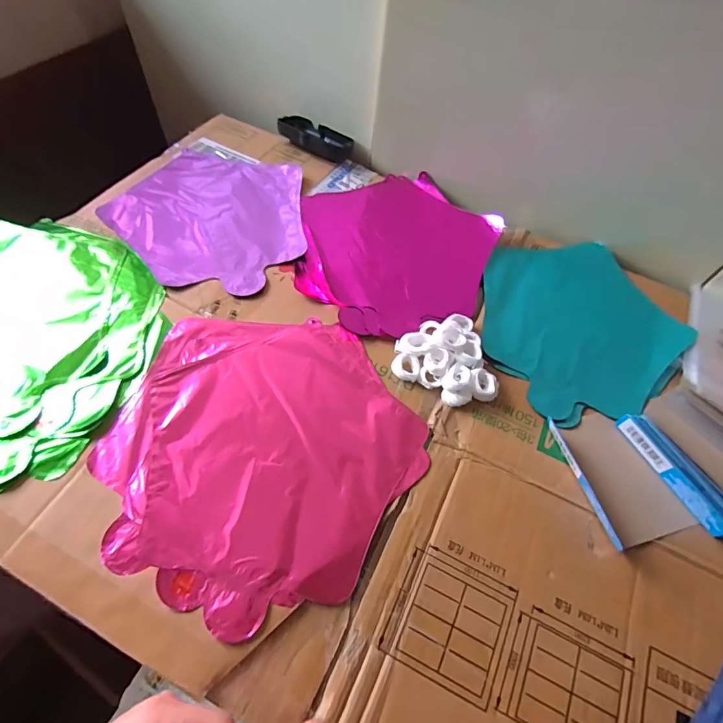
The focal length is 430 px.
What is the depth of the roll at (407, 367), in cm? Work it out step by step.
Opposite edges: (390, 367), (420, 367)
True span: about 2.9 cm
Apparent span = 420 - 390 = 30 px
Distance from the camera = focal length * true span / apparent span = 430 * 2.9 / 30 = 41.6 cm
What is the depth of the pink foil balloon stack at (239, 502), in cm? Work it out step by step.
Opposite edges: (343, 327), (166, 606)
True span: about 28.7 cm
Apparent span = sqrt((343 - 166)^2 + (606 - 327)^2) = 330 px
Distance from the camera = focal length * true span / apparent span = 430 * 28.7 / 330 = 37.4 cm
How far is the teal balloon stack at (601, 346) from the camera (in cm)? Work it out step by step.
Opposite edges: (480, 335), (696, 335)
True span: about 23.7 cm
Apparent span = 696 - 480 = 216 px
Distance from the camera = focal length * true span / apparent span = 430 * 23.7 / 216 = 47.2 cm
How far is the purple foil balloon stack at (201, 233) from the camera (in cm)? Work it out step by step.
Opposite edges: (95, 214), (307, 243)
True span: about 25.4 cm
Apparent span = sqrt((307 - 95)^2 + (243 - 214)^2) = 214 px
Distance from the camera = focal length * true span / apparent span = 430 * 25.4 / 214 = 51.0 cm
